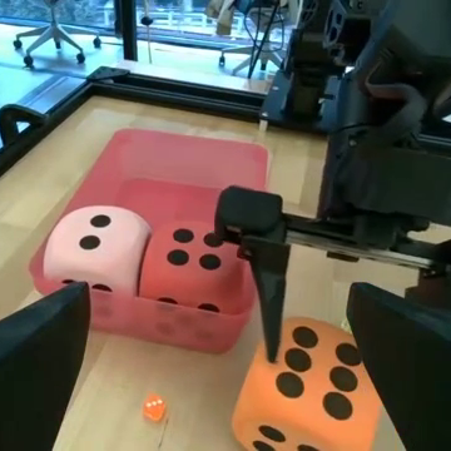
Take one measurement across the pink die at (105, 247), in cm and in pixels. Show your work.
True span ≈ 7.9 cm
Endpoints: (49, 236), (142, 255)
Span in pixels = sqrt((142 - 49)^2 + (255 - 236)^2) = 95 px
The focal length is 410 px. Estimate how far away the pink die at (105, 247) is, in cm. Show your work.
Distance from the camera = focal length * true span / span in pixels = 410 * 7.9 / 95 = 34.1 cm
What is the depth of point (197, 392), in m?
0.317
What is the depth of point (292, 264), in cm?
42.1
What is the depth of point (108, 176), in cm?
48.4
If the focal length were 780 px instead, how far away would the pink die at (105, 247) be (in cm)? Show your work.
Distance from the camera = focal length * true span / span in pixels = 780 * 7.9 / 95 = 64.9 cm
